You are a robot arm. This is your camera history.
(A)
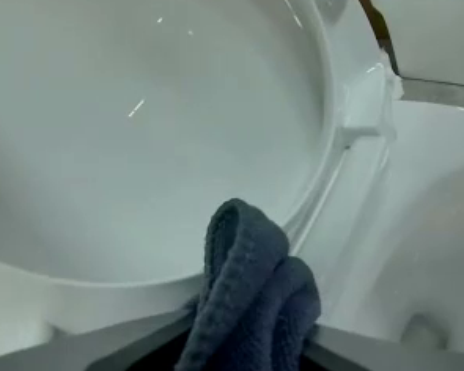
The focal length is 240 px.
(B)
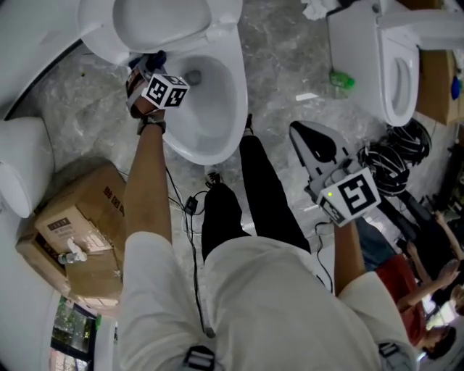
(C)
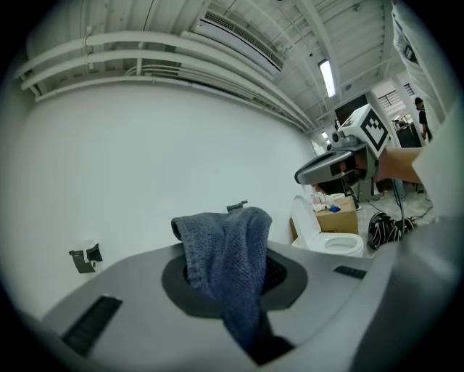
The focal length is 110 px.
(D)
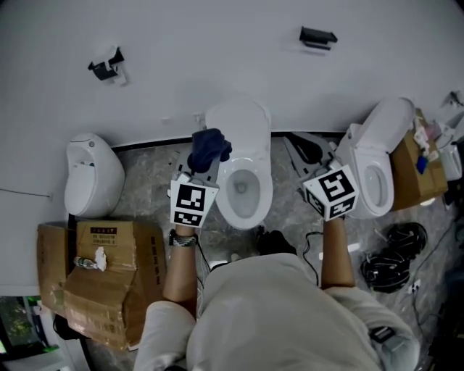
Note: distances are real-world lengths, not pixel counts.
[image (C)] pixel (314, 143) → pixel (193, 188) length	5514 millimetres
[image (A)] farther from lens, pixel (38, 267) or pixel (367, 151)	pixel (367, 151)
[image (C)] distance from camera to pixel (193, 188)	772 millimetres
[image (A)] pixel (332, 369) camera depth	60 millimetres
